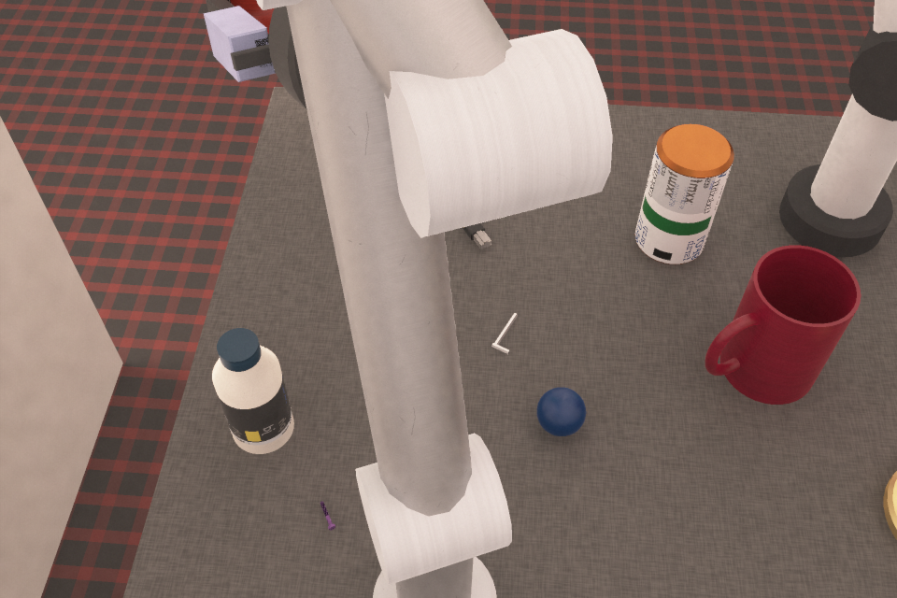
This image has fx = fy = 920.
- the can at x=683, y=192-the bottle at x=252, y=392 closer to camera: The bottle.
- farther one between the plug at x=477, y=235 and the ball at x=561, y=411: The plug.
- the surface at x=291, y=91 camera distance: 46.5 centimeters.
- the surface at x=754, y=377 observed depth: 75.9 centimeters.
